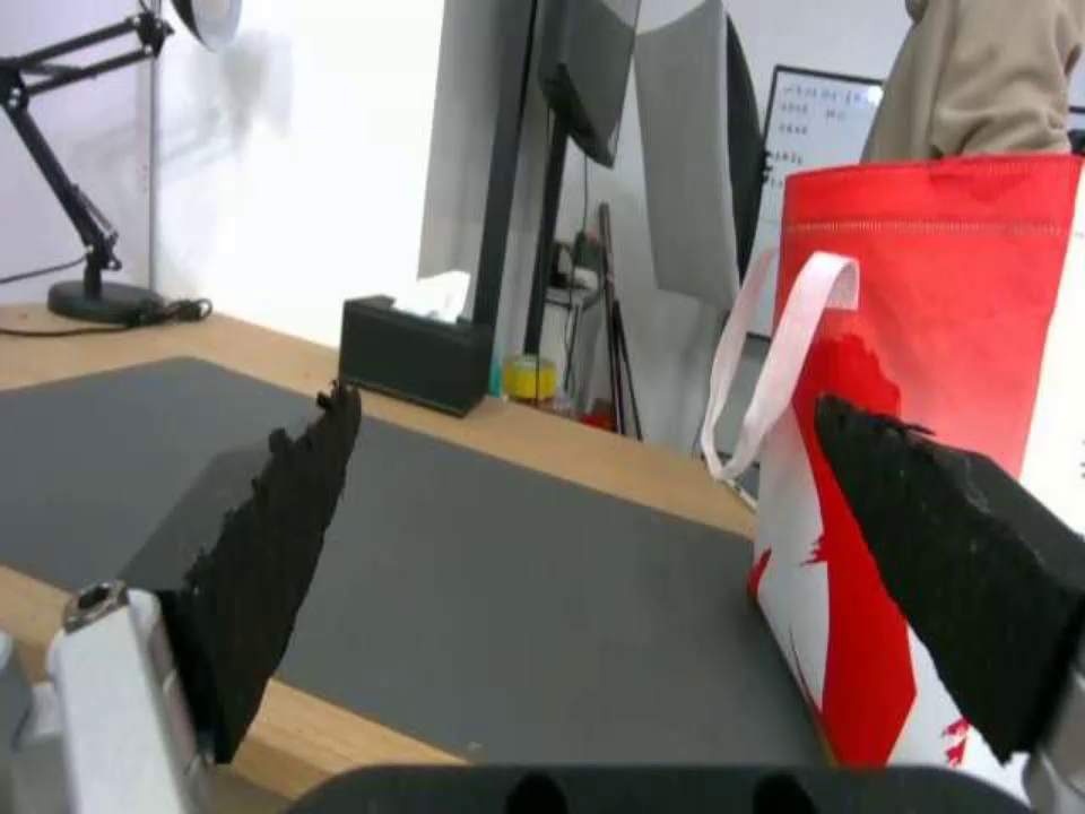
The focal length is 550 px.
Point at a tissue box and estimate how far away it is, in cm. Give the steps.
Position in the image: (431, 363)
Edges: (342, 332), (489, 376)
Size in pixels = √((489 - 342)² + (376 - 332)²) = 153 px
Real size ≈ 21.8 cm
Depth = focal length × real size / size in pixels = 550 × 21.8 / 153 = 78.4 cm
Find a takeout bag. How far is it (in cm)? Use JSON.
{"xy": [932, 289], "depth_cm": 27.7}
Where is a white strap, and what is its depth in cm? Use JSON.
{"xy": [826, 284], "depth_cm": 30.0}
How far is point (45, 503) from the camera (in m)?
0.414
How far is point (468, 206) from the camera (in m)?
1.073
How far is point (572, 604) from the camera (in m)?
0.454
